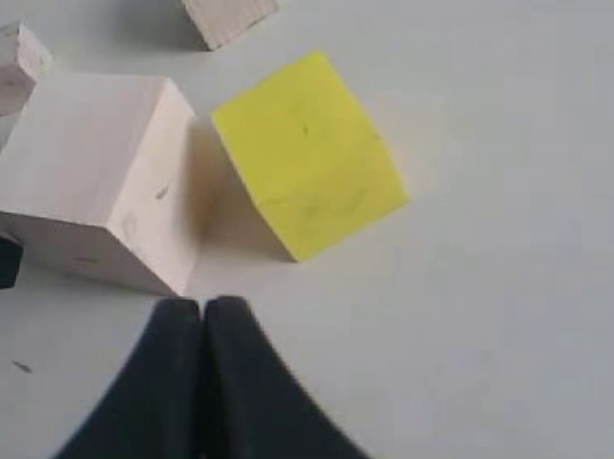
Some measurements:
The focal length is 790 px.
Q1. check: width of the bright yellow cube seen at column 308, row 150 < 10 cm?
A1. Yes

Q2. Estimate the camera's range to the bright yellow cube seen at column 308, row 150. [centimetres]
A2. 34.2 cm

